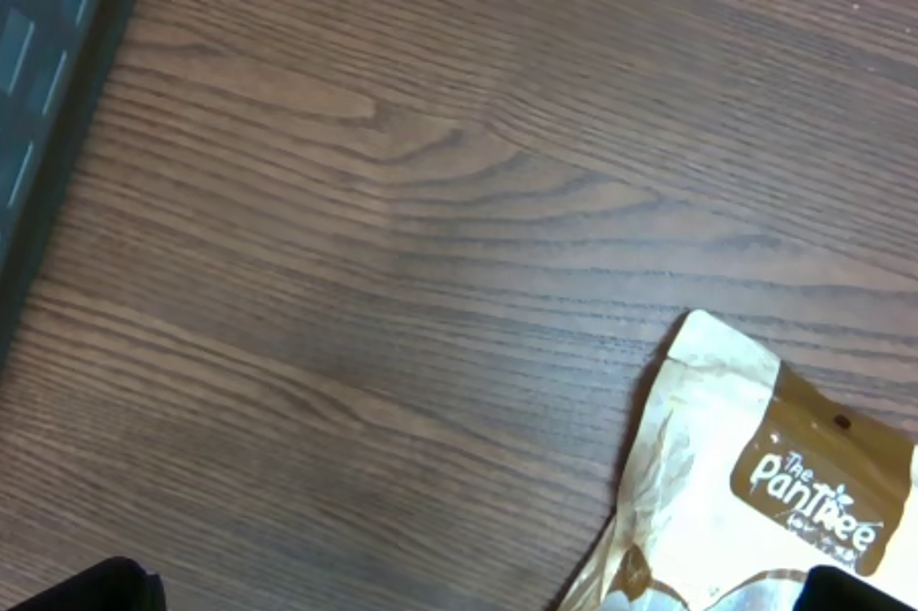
<question>Should you shift left or right to be lined up with the tan snack pouch at pixel column 787, row 529? Tell me briefly.</question>
<answer>For the tan snack pouch at pixel column 787, row 529, it's right.</answer>
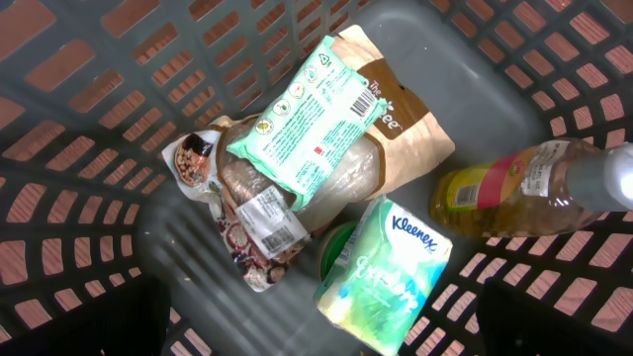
<question>Should you shift left or right to be lined up with the oil bottle? Tell me briefly.</question>
<answer>For the oil bottle, it's right.</answer>
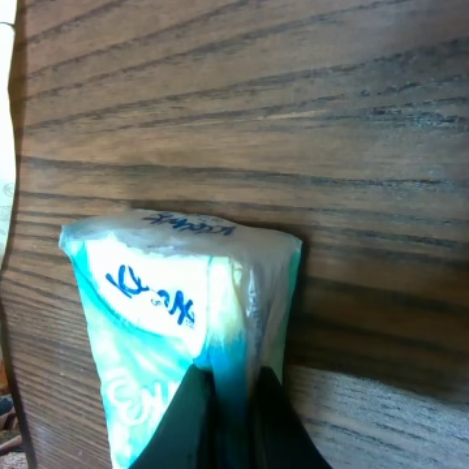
<question>Should you shift left or right to be lined up with the teal packet at pixel column 158, row 313? Tell me briefly.</question>
<answer>For the teal packet at pixel column 158, row 313, it's left.</answer>
